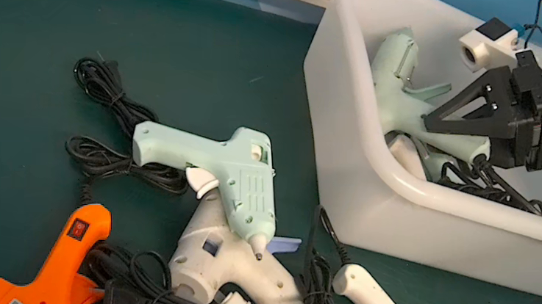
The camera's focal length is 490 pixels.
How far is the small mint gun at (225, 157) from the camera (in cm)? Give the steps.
True size ≈ 6.3 cm
Opposite edges: (197, 194), (248, 128)
Apparent size = √((248 − 197)² + (194 − 128)²) = 83 px
Distance from the camera = focal length × true size ÷ apparent size = 490 × 6.3 ÷ 83 = 37.2 cm
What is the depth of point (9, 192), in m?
0.340
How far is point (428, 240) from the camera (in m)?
0.427
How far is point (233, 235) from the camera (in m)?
0.352
